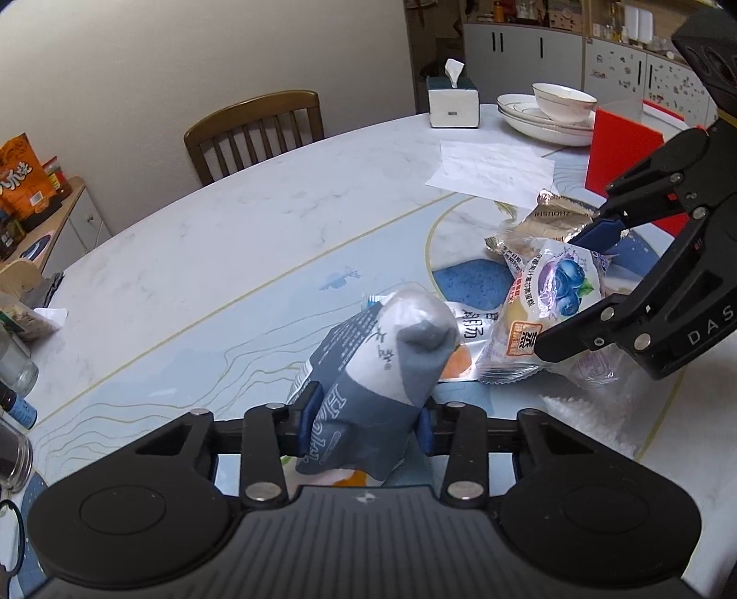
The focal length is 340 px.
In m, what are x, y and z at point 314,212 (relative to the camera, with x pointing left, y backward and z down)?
(0.055, -0.370, -0.105)

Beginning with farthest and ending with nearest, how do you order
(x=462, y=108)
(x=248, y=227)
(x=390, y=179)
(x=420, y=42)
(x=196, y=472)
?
(x=420, y=42)
(x=462, y=108)
(x=390, y=179)
(x=248, y=227)
(x=196, y=472)

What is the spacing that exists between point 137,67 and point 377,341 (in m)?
1.15

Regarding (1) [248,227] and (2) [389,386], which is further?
(1) [248,227]

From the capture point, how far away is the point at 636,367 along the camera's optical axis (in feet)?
0.60

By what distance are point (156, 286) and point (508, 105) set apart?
0.60 m

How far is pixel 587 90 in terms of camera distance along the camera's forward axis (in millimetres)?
1454

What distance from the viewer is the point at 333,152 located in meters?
0.50

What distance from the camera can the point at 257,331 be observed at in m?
0.26

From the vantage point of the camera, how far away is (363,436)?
112mm

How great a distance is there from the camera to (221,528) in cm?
4.7

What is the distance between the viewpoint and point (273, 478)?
63mm

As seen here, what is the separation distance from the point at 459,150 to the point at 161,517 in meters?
0.50

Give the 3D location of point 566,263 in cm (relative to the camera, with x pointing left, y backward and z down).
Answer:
(-10.7, -16.0, -2.3)

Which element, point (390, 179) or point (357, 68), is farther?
point (357, 68)

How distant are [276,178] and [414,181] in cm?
19.9

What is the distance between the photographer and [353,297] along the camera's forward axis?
0.876 feet

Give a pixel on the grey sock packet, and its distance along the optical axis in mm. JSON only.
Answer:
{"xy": [369, 383], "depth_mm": 108}
